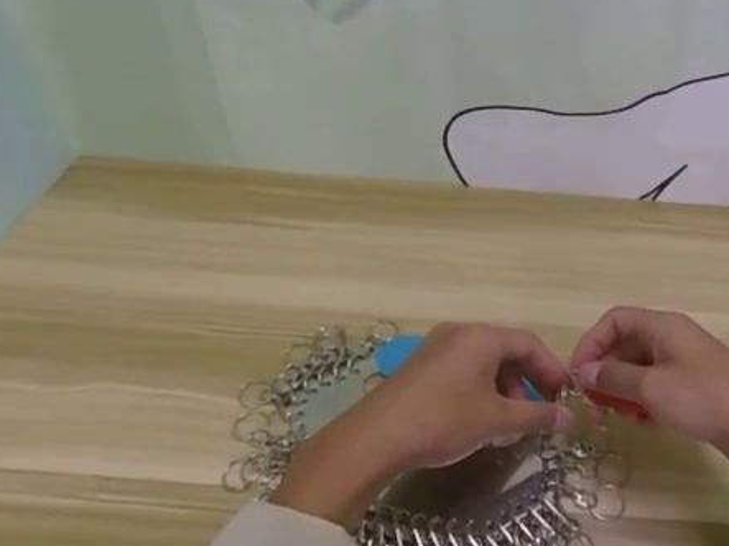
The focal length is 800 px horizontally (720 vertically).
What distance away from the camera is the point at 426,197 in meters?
0.69

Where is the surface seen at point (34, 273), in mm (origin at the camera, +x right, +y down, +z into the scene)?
(-231, -4, 655)

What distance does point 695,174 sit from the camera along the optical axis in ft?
2.10

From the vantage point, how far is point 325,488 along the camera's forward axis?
41.6cm

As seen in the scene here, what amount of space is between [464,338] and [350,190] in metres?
0.28

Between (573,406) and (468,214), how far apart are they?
223mm

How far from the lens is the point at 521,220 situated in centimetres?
65.8

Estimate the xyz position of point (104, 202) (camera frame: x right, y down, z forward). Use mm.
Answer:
(-202, -66, 702)

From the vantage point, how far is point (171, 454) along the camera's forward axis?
0.55 meters

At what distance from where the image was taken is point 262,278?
2.078ft

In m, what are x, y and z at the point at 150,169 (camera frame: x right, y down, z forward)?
(-0.176, -0.099, 0.727)

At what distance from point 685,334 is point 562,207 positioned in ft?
0.83

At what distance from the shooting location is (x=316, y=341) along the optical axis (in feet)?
1.94

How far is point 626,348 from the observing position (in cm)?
48.4

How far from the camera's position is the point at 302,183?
2.312ft

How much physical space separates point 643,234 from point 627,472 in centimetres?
21.9
